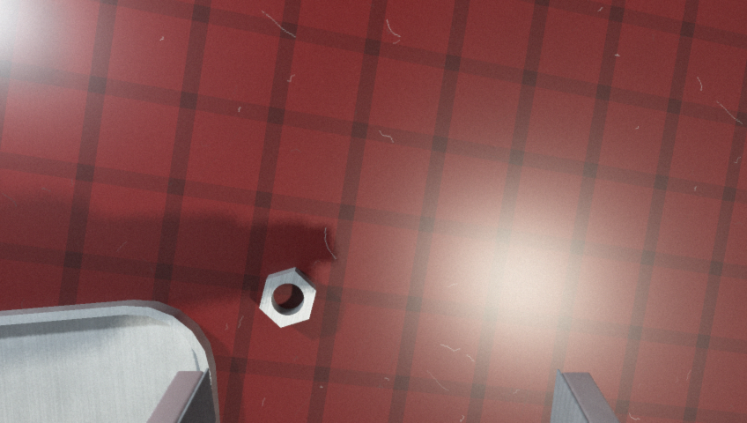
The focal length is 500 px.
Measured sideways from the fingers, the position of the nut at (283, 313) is 5.0 centimetres left.
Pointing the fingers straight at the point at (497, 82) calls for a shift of 6.3 centimetres right and 7.4 centimetres up.
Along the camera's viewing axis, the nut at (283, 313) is 25.5 centimetres out.
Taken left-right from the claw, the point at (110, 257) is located 13.8 centimetres left.
